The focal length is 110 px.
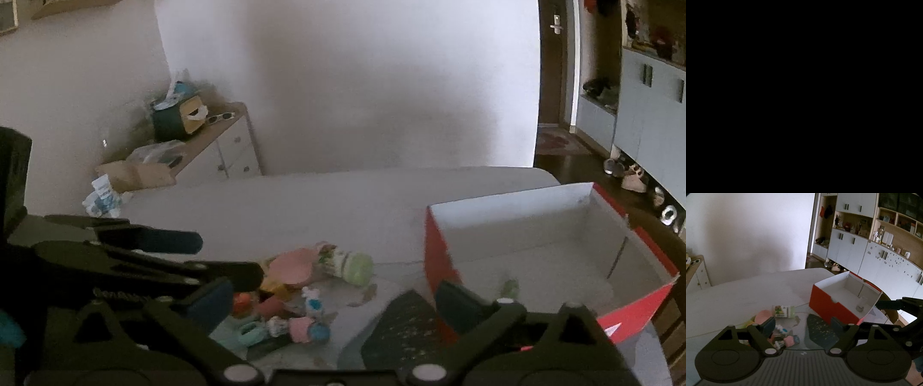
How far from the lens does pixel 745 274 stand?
117.0 centimetres

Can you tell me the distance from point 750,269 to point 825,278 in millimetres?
912

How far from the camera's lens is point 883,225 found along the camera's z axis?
149.4 cm

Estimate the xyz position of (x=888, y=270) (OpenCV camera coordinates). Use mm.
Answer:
(1494, -381, 1499)

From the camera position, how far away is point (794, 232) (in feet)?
3.885

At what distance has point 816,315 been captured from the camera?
433 mm

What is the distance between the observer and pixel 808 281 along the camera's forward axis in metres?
0.626

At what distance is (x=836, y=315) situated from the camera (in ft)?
1.176

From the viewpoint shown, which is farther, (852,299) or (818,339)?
(852,299)

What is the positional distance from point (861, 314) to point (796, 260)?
3.883 feet

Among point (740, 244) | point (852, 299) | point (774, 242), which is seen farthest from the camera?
point (774, 242)

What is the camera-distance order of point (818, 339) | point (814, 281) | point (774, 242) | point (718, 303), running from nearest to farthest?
1. point (818, 339)
2. point (718, 303)
3. point (814, 281)
4. point (774, 242)

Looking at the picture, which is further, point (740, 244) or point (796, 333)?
point (740, 244)

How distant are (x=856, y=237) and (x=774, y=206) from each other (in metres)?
1.712

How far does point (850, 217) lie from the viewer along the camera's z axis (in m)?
2.059

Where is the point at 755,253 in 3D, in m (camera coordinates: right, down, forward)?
(-0.523, -0.432, 1.095)

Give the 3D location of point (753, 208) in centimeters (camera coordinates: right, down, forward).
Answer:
(-49.1, -82.1, 78.0)

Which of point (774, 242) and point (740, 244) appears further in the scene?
point (774, 242)

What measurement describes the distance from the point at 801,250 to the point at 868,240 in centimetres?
133.3

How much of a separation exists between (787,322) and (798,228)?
117.4 centimetres

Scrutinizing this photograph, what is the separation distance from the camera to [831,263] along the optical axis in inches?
107.80

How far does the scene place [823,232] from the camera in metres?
2.899

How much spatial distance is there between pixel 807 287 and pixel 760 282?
25.0 centimetres
